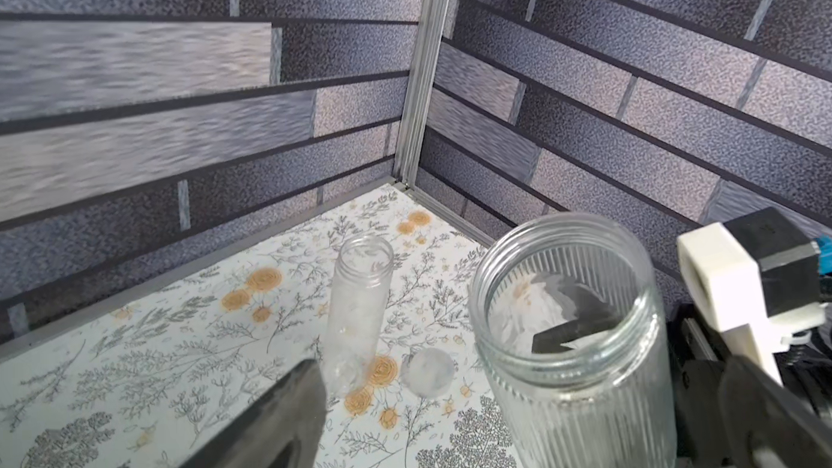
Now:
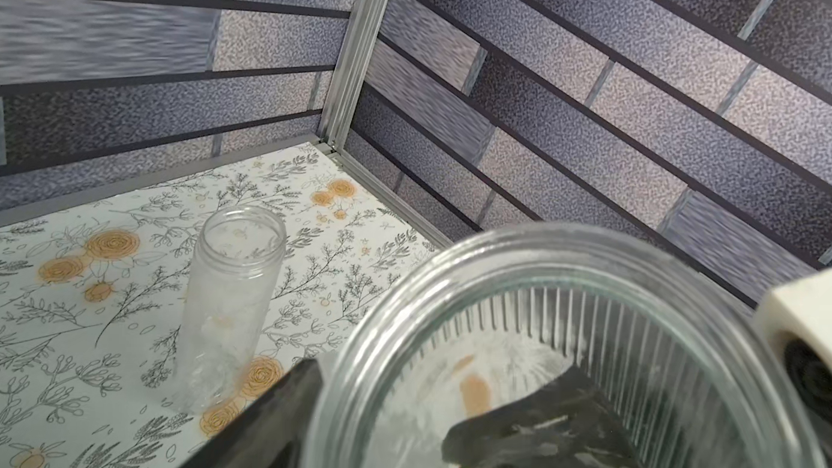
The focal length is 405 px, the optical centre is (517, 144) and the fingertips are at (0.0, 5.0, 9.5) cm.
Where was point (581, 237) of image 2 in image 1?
[582, 218]
